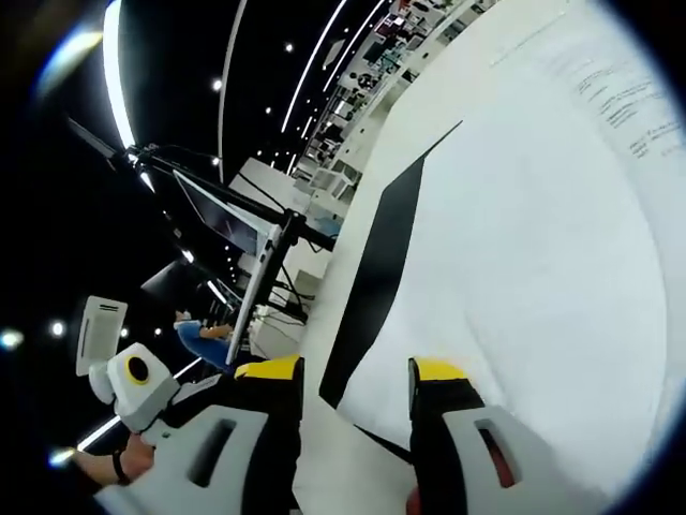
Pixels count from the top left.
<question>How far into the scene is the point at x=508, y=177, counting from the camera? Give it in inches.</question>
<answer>It's 4.5 inches away.</answer>
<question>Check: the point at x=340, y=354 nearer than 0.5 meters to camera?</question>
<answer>Yes.</answer>
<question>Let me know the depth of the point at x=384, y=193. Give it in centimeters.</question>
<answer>Maybe 35.3 centimeters.</answer>
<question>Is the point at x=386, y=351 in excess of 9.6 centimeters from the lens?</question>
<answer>Yes.</answer>
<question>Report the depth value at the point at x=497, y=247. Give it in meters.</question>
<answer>Roughly 0.106 meters.</answer>
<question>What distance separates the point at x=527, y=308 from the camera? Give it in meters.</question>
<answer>That's 0.075 meters.</answer>
